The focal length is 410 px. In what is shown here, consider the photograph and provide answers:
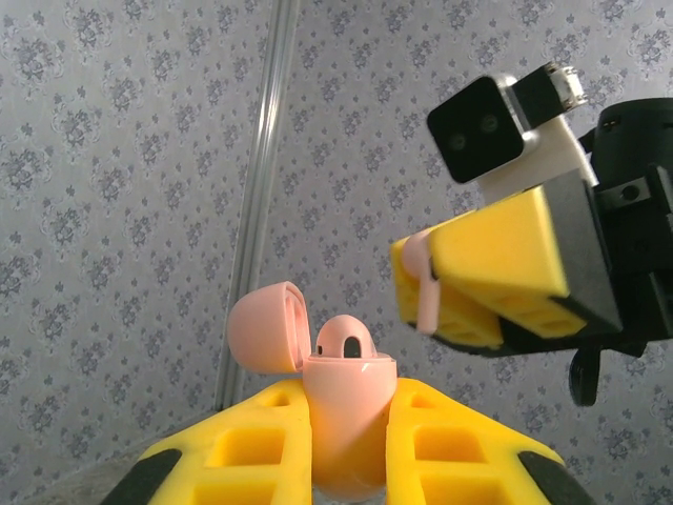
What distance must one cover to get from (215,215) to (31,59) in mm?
374

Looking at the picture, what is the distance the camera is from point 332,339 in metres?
0.089

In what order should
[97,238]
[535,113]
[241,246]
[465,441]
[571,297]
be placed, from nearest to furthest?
[465,441], [571,297], [535,113], [97,238], [241,246]

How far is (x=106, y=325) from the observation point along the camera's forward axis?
0.625 metres

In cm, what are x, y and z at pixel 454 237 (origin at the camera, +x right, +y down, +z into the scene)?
(3.4, -0.5, 12.5)

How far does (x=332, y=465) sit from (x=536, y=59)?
75.9cm

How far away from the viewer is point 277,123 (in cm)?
86.8

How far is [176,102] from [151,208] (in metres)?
0.180

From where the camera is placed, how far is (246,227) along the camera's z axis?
2.862 feet

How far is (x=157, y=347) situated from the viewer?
0.722 m

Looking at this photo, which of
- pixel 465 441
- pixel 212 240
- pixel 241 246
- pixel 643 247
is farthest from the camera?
pixel 241 246

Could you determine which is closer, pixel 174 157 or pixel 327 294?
pixel 174 157

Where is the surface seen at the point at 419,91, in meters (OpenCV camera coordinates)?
(0.141, -0.295, 0.749)

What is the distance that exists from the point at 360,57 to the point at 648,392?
742 millimetres

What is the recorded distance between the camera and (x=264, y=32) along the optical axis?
838mm

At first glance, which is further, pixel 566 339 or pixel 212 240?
pixel 212 240

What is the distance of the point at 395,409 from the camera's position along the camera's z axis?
0.077m

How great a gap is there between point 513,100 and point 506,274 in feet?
0.344

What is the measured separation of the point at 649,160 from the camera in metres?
0.212

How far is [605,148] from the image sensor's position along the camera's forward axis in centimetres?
23.1

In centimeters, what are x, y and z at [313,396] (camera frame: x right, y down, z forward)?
(-0.6, 2.8, 8.2)

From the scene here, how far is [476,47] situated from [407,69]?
0.124m

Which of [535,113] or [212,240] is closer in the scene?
[535,113]
